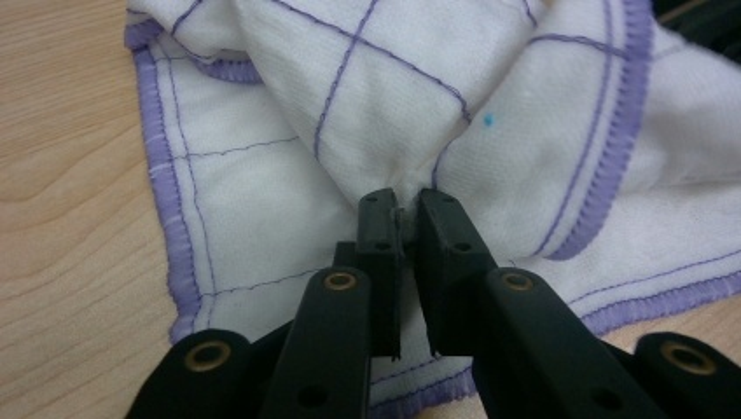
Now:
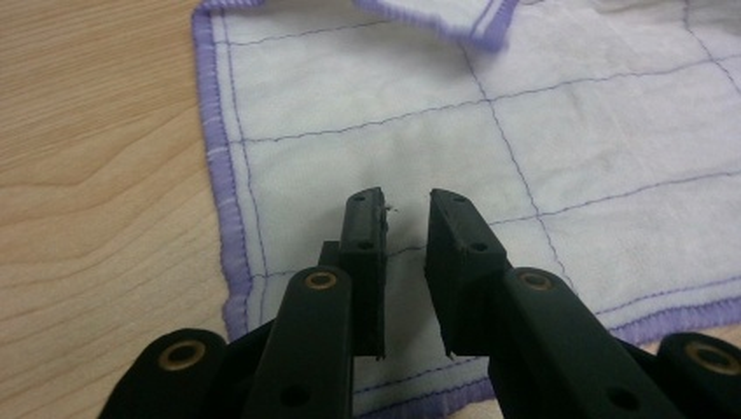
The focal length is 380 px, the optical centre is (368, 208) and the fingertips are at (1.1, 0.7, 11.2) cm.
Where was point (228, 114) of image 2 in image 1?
[171, 131]
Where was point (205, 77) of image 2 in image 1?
[148, 96]
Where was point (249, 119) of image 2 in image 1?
[193, 134]
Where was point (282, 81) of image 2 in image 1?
[226, 93]
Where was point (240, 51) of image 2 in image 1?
[181, 66]
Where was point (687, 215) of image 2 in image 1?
[633, 209]
